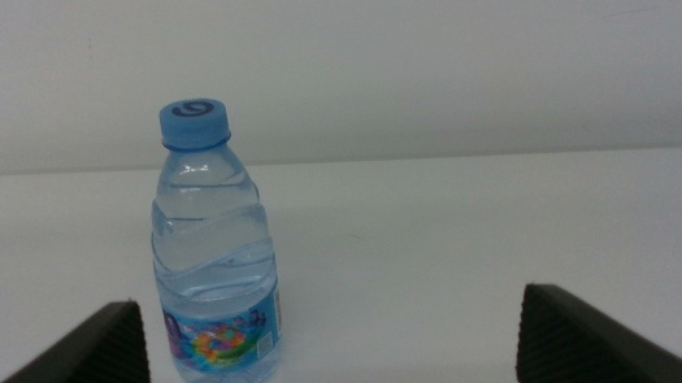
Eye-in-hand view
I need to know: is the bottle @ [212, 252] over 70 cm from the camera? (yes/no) no
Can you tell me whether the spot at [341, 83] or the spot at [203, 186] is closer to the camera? the spot at [203, 186]
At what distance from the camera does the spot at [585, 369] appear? about 9.3 cm
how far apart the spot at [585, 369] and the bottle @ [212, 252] about 21.7 cm
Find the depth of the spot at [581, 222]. about 49.0 cm
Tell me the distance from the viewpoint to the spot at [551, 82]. about 62.9 cm
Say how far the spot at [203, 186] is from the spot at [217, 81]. about 34.7 cm
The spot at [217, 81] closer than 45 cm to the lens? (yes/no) no
